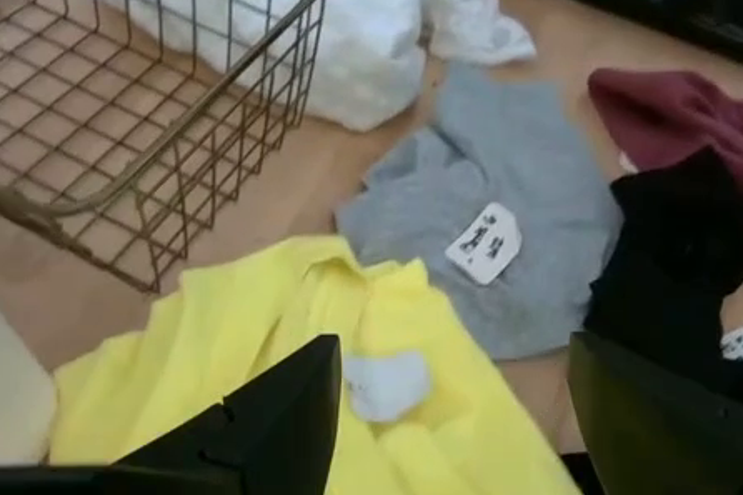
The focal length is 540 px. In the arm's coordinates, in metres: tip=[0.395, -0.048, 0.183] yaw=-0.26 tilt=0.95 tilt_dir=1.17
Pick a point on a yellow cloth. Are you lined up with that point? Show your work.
Yellow cloth: pixel (234, 329)
Going straight down, the gripper lands at: (360, 485)
Offset right in the image ≈ -0.063 m
Offset up in the image ≈ 0.069 m
Image right, in the arm's axes = (cos(yaw), sin(yaw)) = (cos(-0.26), sin(-0.26)) = (0.966, -0.257)
Image up, in the arm's axes = (-sin(yaw), cos(yaw)) = (0.257, 0.966)
Move = offset right * image right + offset up * image up = -0.063 * (0.966, -0.257) + 0.069 * (0.257, 0.966) = (-0.043, 0.083) m
New position = tip + move = (0.395, -0.048) + (-0.043, 0.083) = (0.352, 0.035) m
Distance to move = sqrt((-0.043)^2 + 0.083^2) = 0.093 m
Lined up (within 0.02 m)? 0.093 >= 0.02, so no
